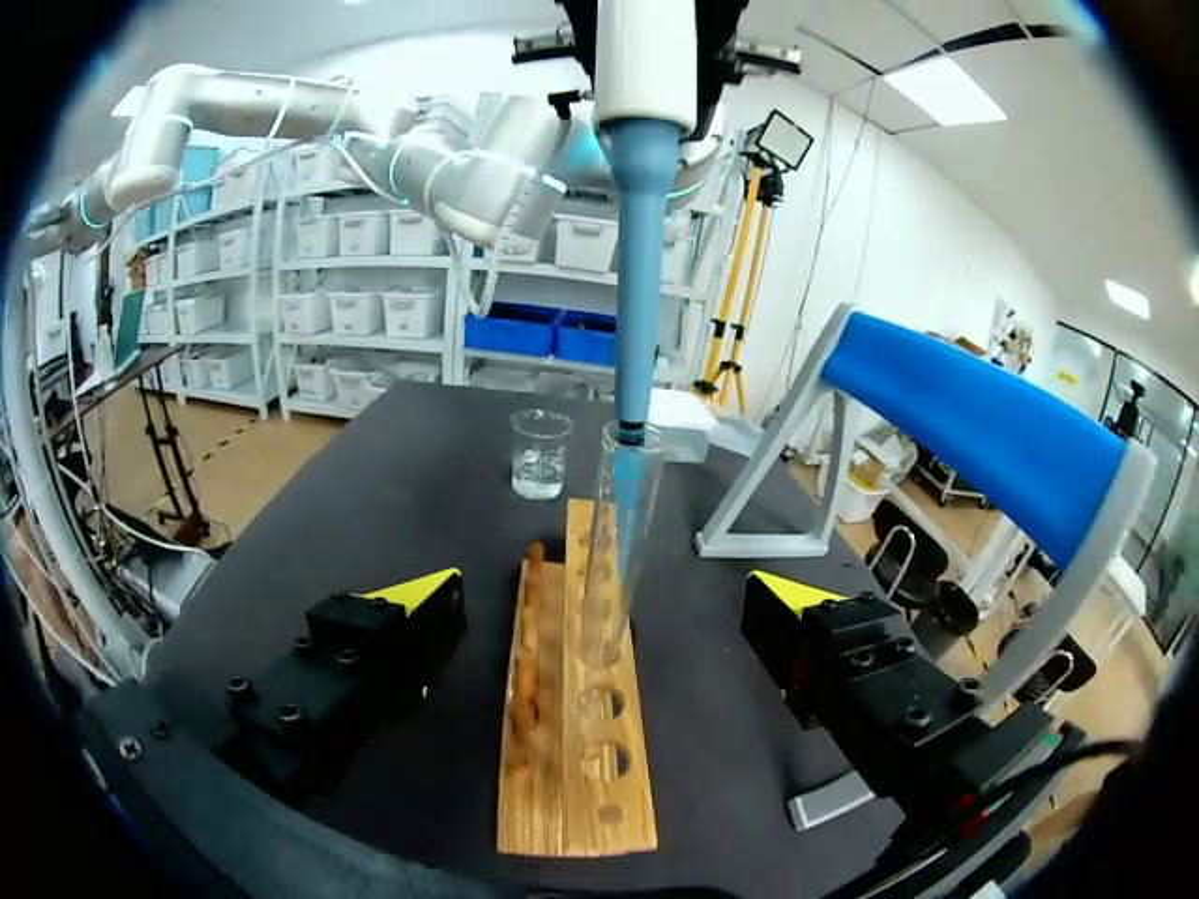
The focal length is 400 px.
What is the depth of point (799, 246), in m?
2.114
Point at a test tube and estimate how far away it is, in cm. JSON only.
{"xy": [630, 469], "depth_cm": 12.2}
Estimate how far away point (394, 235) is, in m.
1.519
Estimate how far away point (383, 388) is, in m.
1.745
